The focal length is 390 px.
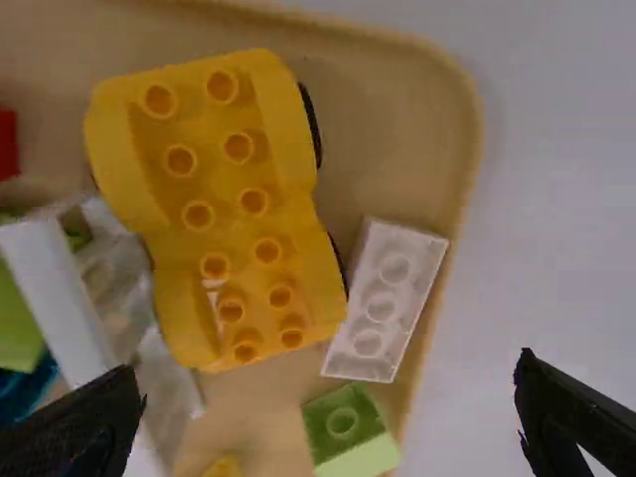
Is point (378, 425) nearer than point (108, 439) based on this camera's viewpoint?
No

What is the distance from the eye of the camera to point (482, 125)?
0.151m

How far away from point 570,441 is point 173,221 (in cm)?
11.1

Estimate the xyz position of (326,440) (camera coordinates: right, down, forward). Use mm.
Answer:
(0, 81, 157)

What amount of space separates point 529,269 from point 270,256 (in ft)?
0.418

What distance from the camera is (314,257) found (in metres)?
0.125

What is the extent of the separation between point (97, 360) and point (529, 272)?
17.7 centimetres

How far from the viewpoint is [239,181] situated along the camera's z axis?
0.114 meters

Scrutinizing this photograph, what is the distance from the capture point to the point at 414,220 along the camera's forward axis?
0.501 feet

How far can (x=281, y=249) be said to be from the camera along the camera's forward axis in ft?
0.401

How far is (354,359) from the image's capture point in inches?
6.14

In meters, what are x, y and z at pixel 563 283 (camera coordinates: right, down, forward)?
(0.117, 0.020, 0.190)

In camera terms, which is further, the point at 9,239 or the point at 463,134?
the point at 463,134

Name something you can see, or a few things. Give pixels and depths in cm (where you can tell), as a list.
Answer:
- tray (397,130): 14.2 cm
- wheels (313,123)
- white block (368,316): 15.2 cm

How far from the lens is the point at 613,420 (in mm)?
64

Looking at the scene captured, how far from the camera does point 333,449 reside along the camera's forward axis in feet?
0.503

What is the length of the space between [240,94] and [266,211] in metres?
0.034

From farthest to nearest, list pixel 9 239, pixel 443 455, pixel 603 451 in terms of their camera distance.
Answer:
pixel 443 455 → pixel 9 239 → pixel 603 451
